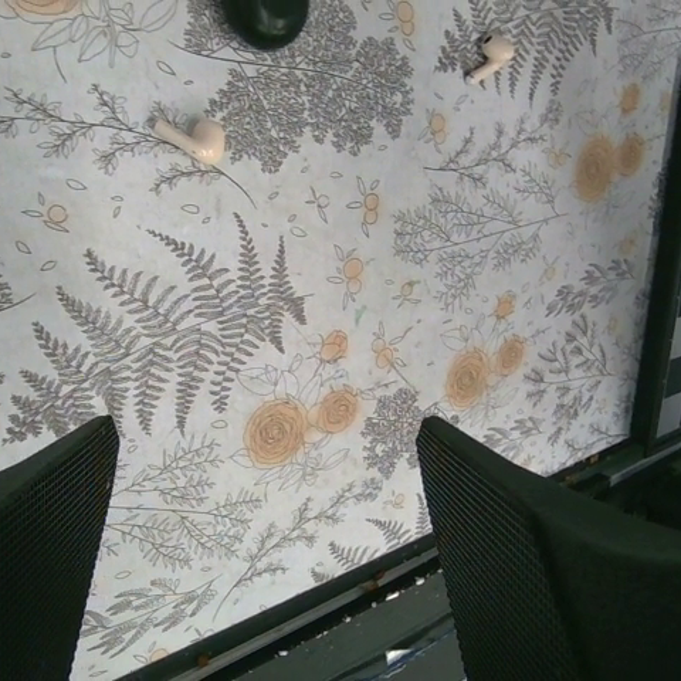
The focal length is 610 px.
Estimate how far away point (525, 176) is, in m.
0.386
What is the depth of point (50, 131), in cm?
24.0
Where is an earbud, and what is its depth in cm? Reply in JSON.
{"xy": [495, 46], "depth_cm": 33.5}
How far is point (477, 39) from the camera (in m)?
0.338
